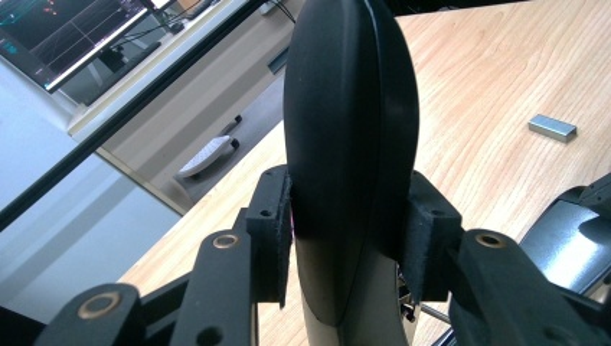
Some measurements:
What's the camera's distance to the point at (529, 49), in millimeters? 367 millimeters
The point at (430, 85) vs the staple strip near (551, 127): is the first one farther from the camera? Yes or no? yes
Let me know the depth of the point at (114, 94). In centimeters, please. 117 centimeters
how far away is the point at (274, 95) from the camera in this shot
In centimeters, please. 222 centimeters
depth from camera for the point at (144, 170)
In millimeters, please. 1375 millimeters
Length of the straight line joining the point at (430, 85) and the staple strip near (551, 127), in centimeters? 17 centimeters
